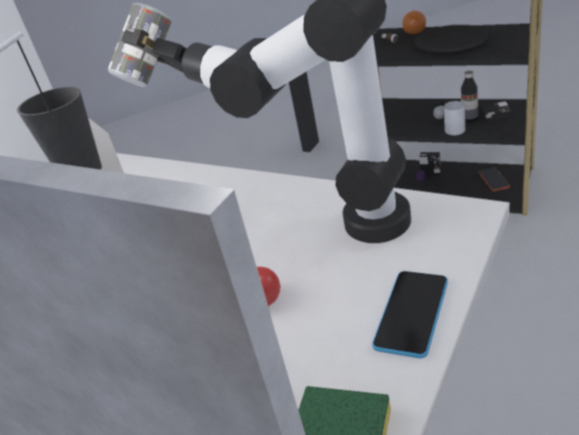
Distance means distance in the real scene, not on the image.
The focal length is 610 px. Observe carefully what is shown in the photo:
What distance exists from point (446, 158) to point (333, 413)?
1948 millimetres

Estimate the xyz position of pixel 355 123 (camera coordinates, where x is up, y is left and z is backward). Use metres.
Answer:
(0.137, -0.097, -0.893)

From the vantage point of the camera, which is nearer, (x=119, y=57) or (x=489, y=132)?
(x=119, y=57)

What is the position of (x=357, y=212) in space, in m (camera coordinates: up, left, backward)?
(0.008, -0.112, -1.012)

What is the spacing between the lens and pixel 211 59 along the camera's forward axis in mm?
917

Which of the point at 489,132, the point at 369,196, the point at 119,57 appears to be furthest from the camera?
the point at 489,132

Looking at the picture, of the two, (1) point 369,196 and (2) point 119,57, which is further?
(2) point 119,57

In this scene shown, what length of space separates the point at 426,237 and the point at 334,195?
0.703ft

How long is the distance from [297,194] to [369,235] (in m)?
0.218

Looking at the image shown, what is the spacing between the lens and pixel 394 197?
3.254ft

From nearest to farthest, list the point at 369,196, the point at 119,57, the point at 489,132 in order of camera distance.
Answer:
the point at 369,196 < the point at 119,57 < the point at 489,132

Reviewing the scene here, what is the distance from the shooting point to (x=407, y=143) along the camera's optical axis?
104.68 inches

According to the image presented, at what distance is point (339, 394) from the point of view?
734 millimetres

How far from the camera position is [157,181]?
29.9 cm

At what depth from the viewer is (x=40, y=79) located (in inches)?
54.86

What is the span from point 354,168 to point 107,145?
37.6 centimetres

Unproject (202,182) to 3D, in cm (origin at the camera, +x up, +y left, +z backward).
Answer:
(7.1, 17.5, -125.5)

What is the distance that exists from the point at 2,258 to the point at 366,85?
1.933ft

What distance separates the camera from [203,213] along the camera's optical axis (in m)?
0.269

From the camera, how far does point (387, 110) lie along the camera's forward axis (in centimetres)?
229.9

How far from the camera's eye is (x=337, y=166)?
8.584 ft

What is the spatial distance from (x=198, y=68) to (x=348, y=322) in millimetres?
439
